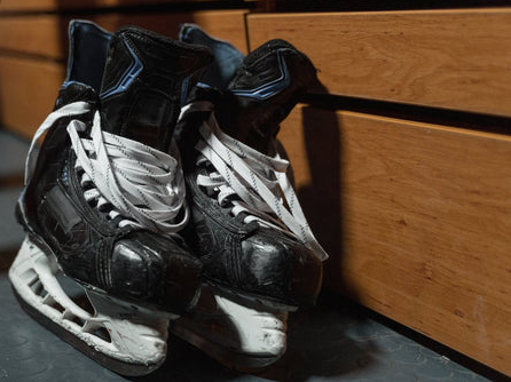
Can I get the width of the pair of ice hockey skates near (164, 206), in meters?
approx. 0.231 m
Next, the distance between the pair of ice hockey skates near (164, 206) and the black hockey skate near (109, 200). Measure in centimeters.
approx. 4.6 cm
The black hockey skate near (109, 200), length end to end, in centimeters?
approx. 27.7 cm
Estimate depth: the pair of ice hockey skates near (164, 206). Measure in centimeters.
approx. 84.1 cm
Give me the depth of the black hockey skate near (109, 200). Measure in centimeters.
approx. 83.1 cm
